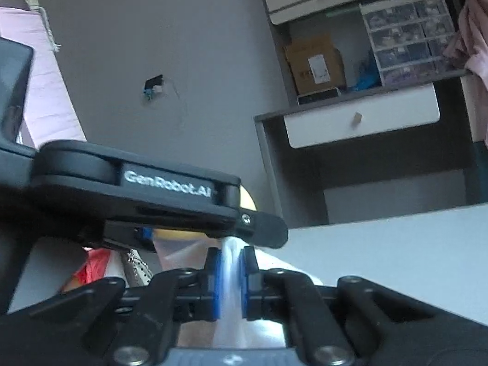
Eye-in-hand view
The physical width of the drawer seen at (411, 107) comes out to 12.4 centimetres.
The distance between the camera and the drawer seen at (411, 107) comes out to 98.0 centimetres.
